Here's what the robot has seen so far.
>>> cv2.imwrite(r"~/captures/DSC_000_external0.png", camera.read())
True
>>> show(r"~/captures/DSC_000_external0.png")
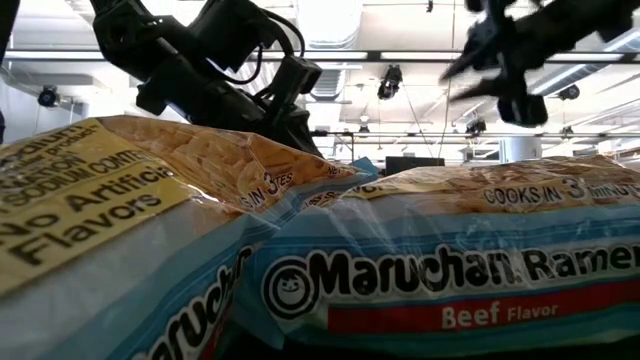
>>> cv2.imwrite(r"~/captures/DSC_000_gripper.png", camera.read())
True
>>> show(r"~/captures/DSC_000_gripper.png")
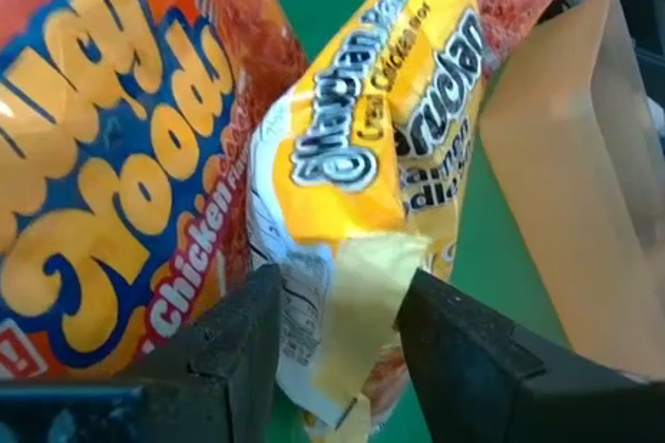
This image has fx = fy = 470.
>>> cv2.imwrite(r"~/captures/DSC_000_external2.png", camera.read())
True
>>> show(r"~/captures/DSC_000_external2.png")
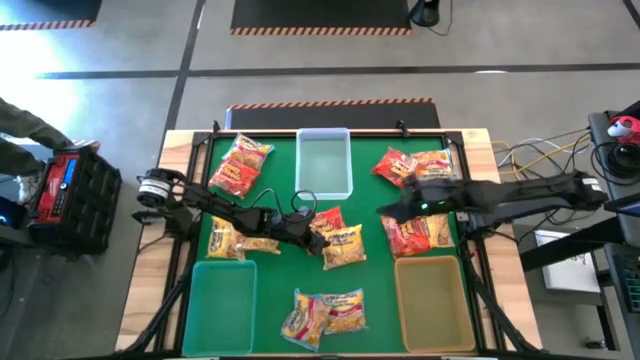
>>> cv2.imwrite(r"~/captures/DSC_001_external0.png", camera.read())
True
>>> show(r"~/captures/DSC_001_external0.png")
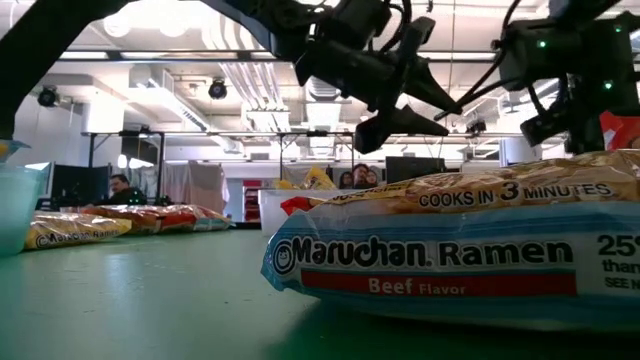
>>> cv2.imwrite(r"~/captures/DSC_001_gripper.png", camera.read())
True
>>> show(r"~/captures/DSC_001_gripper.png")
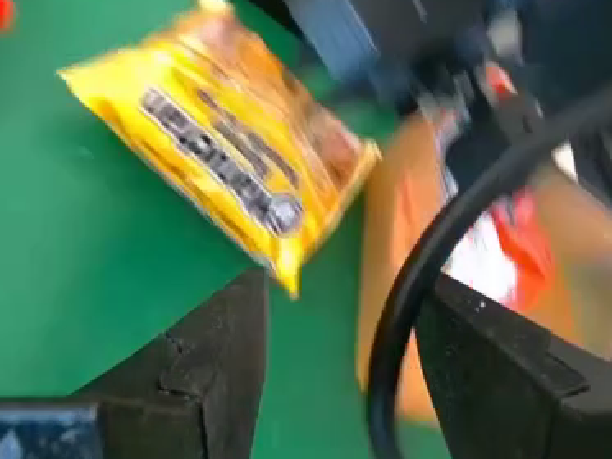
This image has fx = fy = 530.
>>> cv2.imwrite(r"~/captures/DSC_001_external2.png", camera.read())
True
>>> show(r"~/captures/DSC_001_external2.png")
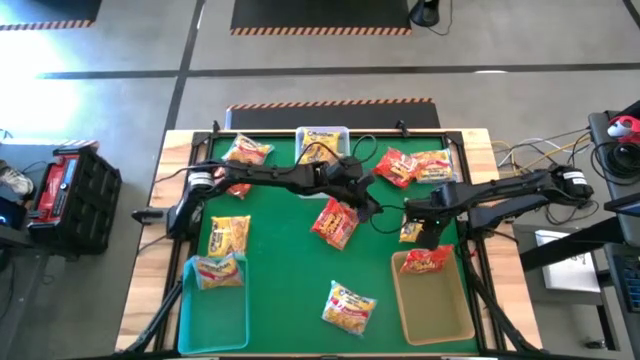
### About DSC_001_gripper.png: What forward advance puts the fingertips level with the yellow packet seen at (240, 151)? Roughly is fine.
6 inches

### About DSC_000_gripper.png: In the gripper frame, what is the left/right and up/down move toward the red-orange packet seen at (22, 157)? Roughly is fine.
2 inches to the left and 2 inches up

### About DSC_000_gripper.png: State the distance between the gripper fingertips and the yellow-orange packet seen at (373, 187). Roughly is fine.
1 inch

